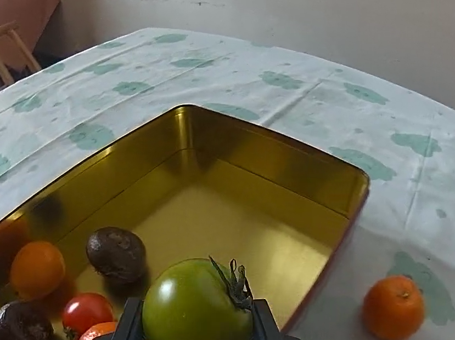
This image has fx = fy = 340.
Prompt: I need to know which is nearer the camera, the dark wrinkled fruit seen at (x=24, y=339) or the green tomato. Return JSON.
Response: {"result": "green tomato"}

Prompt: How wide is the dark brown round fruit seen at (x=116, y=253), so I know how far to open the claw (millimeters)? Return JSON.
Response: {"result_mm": 37}

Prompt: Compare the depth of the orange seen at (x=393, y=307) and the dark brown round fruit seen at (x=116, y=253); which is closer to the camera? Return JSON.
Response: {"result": "orange"}

